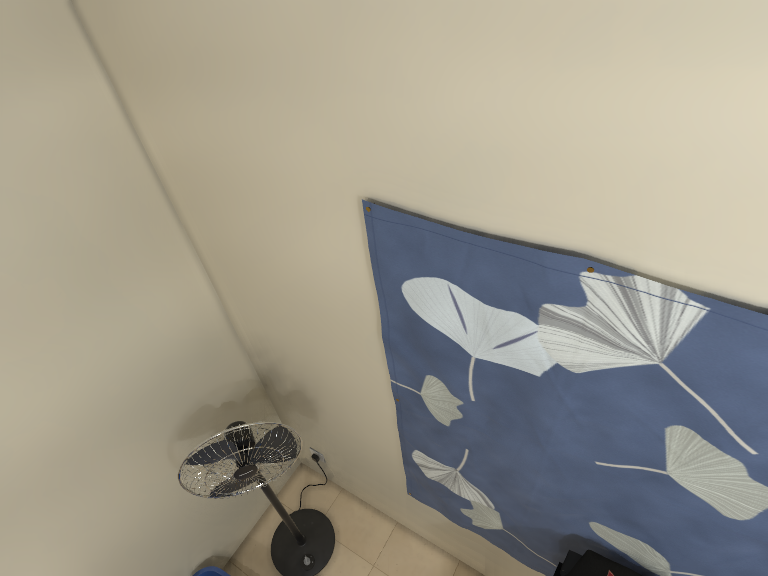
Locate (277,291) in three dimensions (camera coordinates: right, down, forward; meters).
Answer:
(-0.325, 0.011, 1.385)

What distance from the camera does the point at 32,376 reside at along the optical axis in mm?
1190

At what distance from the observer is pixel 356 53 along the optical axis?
2.343ft

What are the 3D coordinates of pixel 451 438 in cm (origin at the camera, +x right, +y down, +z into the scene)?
(20.0, 44.5, 134.2)

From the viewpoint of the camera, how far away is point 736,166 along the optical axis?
540mm

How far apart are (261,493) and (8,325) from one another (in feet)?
5.224

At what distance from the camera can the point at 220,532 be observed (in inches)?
83.99

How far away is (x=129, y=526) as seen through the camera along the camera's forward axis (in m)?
1.638

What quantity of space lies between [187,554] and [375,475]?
0.879 m

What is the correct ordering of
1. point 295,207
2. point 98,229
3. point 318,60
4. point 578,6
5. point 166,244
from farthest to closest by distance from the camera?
point 166,244 > point 98,229 > point 295,207 > point 318,60 > point 578,6

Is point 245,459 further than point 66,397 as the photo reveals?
Yes

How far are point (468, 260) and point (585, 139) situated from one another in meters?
0.300

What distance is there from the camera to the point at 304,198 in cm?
102.1

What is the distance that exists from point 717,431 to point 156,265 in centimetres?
145.7

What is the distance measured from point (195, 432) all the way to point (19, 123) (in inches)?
47.86

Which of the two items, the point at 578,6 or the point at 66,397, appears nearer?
the point at 578,6

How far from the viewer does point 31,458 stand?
1255 mm

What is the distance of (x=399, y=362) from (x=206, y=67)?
2.706ft

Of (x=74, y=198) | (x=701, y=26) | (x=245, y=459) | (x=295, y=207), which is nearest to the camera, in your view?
(x=701, y=26)

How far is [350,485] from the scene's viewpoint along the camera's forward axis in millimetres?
2357

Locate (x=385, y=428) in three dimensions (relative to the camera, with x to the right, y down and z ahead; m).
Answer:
(0.005, 0.503, 1.622)

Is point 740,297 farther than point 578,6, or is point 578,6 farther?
point 740,297

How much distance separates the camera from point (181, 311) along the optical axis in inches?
60.64
